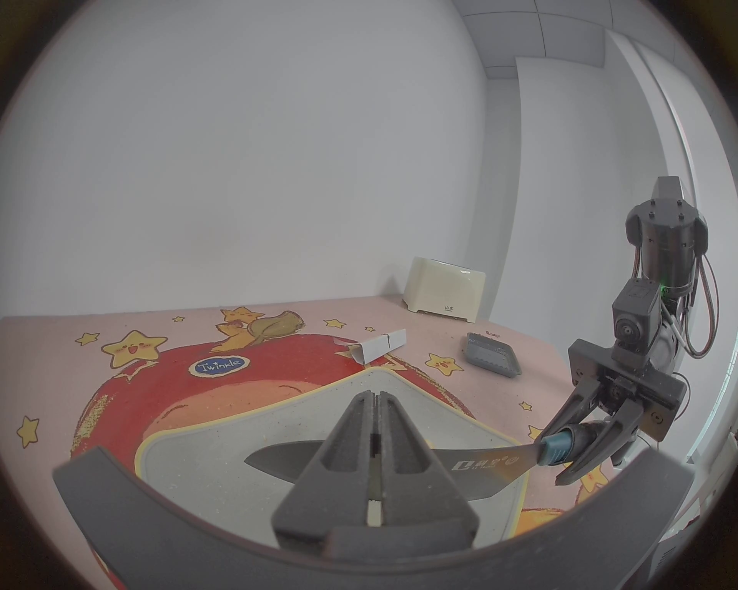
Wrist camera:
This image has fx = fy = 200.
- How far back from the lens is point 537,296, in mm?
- 1066mm.
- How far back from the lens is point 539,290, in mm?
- 1057mm.
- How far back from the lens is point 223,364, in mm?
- 181mm.
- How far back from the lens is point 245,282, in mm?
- 343mm.
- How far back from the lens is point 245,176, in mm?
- 283mm.
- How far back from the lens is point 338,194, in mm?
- 451mm.
